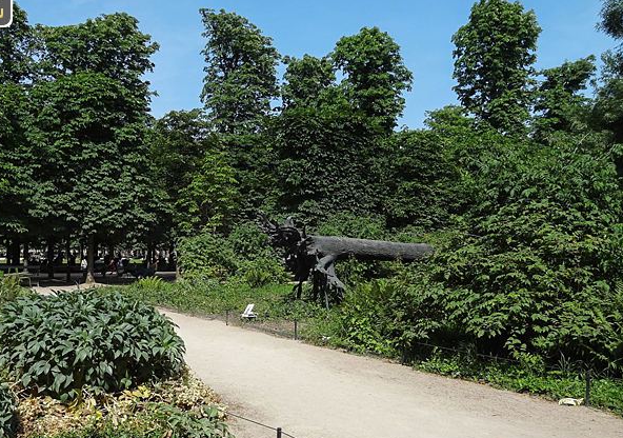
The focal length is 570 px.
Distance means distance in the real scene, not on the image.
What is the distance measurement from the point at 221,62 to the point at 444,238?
3229 cm

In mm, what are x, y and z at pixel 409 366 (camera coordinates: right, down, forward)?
(1743, 2622, 10044)

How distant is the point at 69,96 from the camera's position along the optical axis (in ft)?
91.9

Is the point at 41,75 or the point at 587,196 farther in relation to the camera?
the point at 41,75

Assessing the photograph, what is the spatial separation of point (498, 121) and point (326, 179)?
11674 mm

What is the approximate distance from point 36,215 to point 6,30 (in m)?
11.1

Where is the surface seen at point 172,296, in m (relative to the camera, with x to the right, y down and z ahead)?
(-4.73, 2.62, 19.06)

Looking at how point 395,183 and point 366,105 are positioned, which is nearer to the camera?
point 395,183

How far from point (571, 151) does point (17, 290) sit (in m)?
12.3

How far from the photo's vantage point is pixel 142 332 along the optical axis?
695 centimetres

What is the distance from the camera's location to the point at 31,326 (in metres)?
6.64

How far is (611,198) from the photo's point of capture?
33.2 feet

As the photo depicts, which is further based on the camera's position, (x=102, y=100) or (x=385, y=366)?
(x=102, y=100)

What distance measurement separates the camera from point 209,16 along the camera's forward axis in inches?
1536

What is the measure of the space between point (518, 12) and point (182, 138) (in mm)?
21025

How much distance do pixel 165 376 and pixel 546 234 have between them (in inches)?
254

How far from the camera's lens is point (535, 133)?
32.6 meters

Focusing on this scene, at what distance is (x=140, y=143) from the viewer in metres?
30.4

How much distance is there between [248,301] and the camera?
57.3ft

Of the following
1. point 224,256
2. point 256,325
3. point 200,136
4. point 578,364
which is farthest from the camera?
point 200,136

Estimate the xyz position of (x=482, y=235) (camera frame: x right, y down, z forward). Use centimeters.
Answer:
(323, 31, 1075)

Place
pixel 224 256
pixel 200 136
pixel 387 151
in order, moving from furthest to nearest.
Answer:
pixel 200 136 > pixel 387 151 > pixel 224 256

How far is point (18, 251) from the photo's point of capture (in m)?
37.0
